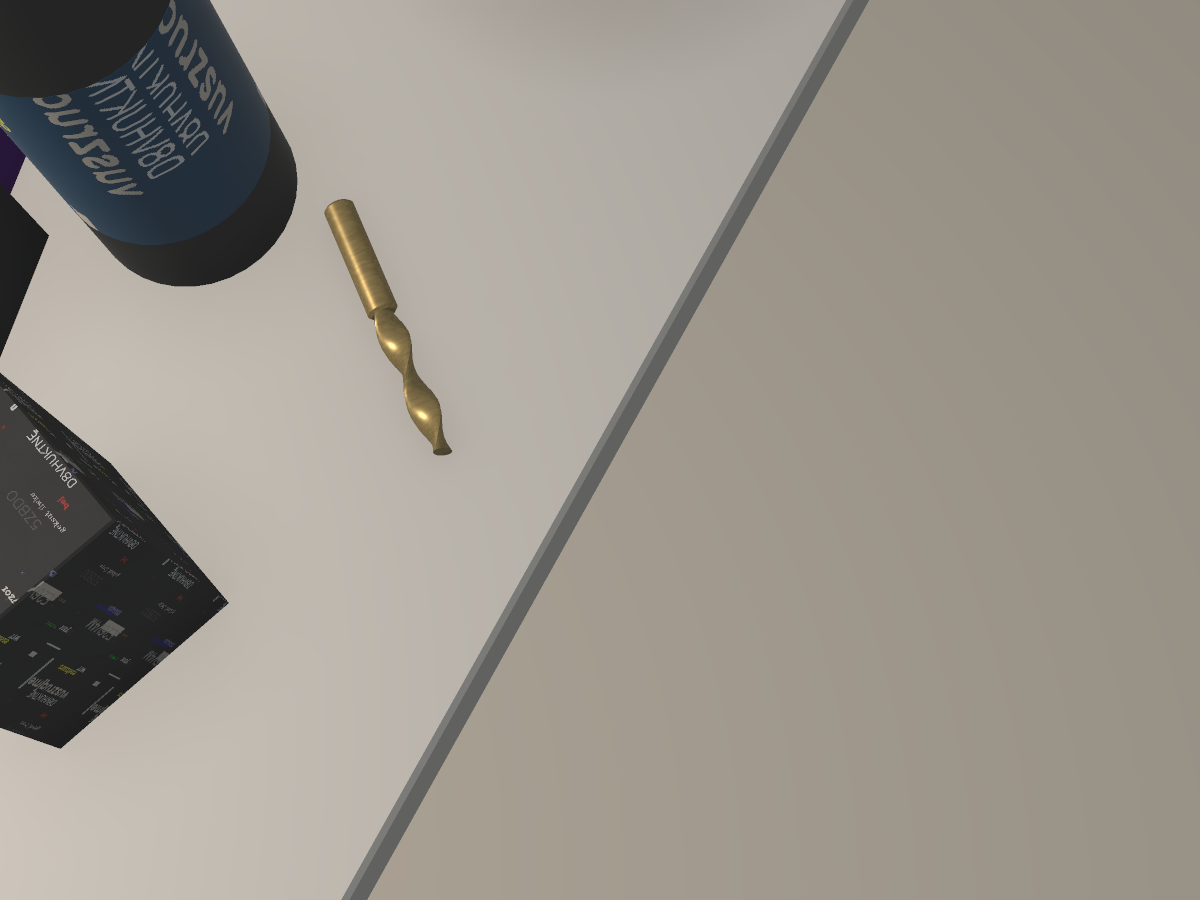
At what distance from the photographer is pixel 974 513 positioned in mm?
1313

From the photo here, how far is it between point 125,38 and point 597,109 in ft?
0.674

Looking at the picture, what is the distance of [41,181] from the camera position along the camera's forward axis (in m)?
0.697

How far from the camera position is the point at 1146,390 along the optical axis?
132.7cm

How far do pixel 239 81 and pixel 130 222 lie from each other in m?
0.060

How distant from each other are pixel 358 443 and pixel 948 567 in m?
0.726

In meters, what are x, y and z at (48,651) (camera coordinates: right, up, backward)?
(-0.165, -0.060, -0.568)

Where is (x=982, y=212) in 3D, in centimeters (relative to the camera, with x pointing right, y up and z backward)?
(27.7, 17.2, -137.3)

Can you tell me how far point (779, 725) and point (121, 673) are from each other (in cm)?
72.5

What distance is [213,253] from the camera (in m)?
0.658

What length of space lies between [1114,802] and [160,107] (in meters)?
0.897

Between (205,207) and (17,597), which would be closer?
(17,597)

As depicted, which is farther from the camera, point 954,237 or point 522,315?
point 954,237

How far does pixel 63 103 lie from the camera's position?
1.775 ft

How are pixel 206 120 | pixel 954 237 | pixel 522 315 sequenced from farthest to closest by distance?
pixel 954 237 > pixel 522 315 > pixel 206 120

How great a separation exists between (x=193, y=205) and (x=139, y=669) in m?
0.155

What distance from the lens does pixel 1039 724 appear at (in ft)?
4.167

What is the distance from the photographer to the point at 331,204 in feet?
2.208

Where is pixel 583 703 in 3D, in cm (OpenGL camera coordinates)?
(-1.1, -17.4, -129.8)

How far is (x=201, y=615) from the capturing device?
636 millimetres

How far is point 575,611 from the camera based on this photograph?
131.6 centimetres

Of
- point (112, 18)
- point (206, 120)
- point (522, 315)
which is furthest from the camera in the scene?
point (522, 315)
